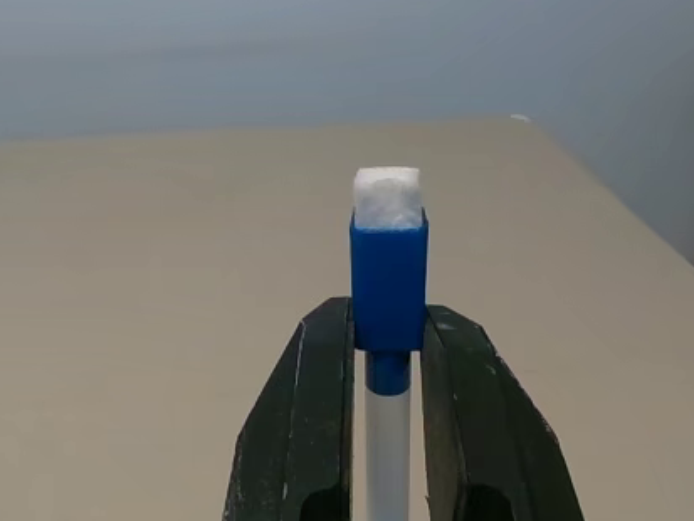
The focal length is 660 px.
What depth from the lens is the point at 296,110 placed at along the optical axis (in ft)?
4.41

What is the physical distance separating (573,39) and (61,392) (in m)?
1.21

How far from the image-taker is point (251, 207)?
721mm

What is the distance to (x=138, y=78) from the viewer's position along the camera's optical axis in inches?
50.56

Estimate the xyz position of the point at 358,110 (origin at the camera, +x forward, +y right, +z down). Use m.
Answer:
(1.356, 0.024, -0.307)

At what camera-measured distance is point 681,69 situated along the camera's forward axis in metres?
1.38

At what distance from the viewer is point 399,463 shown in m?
0.13

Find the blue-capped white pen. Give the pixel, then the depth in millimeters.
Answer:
[389,286], 115 millimeters

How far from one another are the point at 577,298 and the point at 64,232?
501 mm

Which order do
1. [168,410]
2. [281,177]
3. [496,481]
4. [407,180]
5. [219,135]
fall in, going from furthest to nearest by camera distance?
[219,135] → [281,177] → [168,410] → [407,180] → [496,481]

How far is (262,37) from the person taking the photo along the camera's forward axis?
4.161 feet

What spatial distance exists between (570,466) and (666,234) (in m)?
1.34

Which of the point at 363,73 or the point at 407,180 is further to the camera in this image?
the point at 363,73

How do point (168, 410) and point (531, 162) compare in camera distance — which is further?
point (531, 162)

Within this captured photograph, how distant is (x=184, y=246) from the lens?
2.102ft

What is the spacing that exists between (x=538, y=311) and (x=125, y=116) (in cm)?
104.5

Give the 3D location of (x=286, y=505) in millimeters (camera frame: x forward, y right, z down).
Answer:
(78, -7, 29)

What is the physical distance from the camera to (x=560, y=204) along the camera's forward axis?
0.71m
